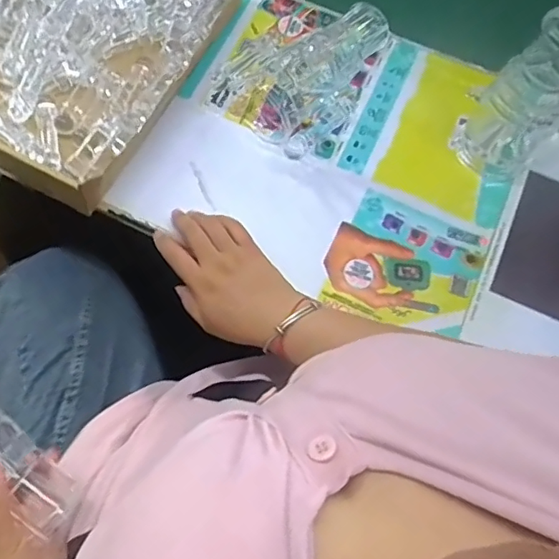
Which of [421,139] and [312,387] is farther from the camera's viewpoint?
[421,139]

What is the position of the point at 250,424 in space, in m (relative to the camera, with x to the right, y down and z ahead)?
(-0.017, 0.082, 0.326)

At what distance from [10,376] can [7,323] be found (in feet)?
0.194

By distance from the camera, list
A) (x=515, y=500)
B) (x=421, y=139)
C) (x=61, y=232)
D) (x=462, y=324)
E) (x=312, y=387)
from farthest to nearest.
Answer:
(x=61, y=232), (x=421, y=139), (x=462, y=324), (x=312, y=387), (x=515, y=500)

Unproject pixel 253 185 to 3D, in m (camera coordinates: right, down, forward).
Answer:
(-0.027, -0.096, 0.570)

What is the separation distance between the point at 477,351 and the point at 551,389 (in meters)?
0.055

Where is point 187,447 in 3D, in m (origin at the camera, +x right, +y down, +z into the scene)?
(-0.052, 0.094, 0.320)

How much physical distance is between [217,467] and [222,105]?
414mm

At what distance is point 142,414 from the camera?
530mm

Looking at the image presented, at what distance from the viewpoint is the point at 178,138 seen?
1.850ft

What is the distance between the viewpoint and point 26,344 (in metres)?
0.548

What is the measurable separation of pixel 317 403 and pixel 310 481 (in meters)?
0.047

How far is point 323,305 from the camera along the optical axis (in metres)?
0.519

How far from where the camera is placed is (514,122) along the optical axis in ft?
1.690

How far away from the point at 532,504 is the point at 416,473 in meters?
0.049

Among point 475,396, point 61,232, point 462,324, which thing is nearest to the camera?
point 475,396

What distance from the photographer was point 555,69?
18.98 inches

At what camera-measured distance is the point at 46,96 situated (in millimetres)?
559

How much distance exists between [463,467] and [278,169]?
0.384 meters

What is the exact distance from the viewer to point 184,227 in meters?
0.528

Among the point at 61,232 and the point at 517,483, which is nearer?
the point at 517,483

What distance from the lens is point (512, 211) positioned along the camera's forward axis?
23.25 inches

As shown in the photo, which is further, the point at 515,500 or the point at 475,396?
the point at 475,396
